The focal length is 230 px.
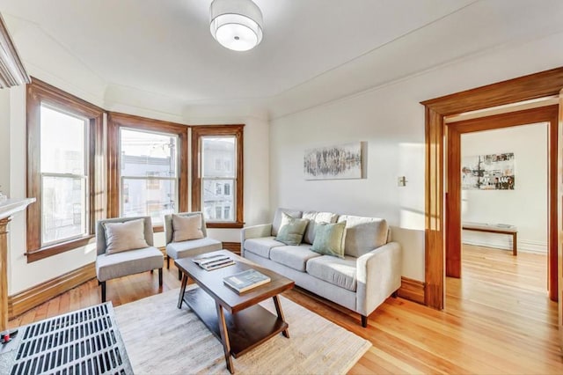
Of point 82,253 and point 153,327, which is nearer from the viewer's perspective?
point 153,327

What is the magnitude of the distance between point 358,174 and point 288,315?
189 cm

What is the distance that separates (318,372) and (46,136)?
148 inches

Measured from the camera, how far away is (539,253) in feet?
13.4

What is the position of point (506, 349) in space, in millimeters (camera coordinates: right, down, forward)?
(1760, 1264, 1811)

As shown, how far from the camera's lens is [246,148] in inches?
169

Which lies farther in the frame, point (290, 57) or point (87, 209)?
point (87, 209)

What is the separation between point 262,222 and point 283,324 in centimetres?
257

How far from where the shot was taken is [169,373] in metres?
1.56

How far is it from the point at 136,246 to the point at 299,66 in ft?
10.1

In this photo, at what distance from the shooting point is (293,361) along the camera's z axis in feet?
5.46

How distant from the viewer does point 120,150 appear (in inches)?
146

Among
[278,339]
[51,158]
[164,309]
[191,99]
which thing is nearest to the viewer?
[278,339]

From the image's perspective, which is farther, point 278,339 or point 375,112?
point 375,112

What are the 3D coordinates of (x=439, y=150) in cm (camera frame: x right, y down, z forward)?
(164, -39, 240)

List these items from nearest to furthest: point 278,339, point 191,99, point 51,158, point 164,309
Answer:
point 278,339, point 164,309, point 51,158, point 191,99

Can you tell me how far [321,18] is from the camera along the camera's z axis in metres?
2.03

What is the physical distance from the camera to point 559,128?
183cm

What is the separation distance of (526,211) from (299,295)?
472cm

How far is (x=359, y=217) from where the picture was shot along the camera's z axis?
9.16 ft

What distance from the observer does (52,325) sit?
2.00 meters

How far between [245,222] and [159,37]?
2965mm

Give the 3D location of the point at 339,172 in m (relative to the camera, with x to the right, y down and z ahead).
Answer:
(0.83, -0.22, 3.28)
